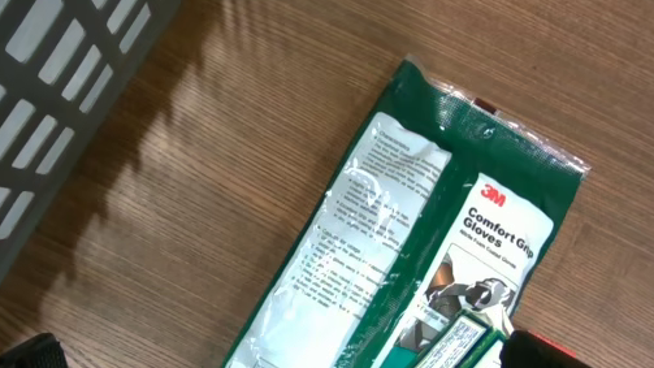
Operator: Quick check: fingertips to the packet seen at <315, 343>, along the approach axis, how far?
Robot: 10.4 cm
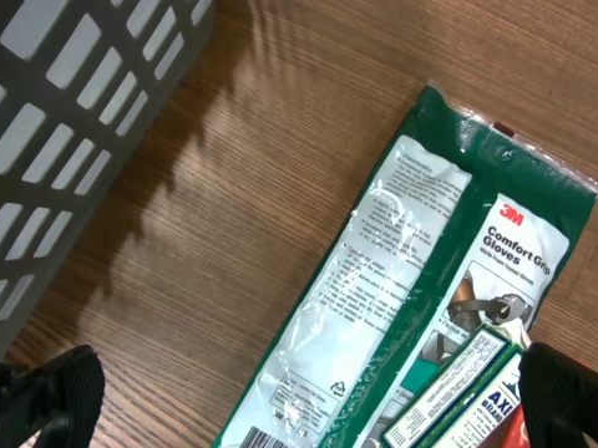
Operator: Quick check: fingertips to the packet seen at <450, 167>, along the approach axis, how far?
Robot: 17.1 cm
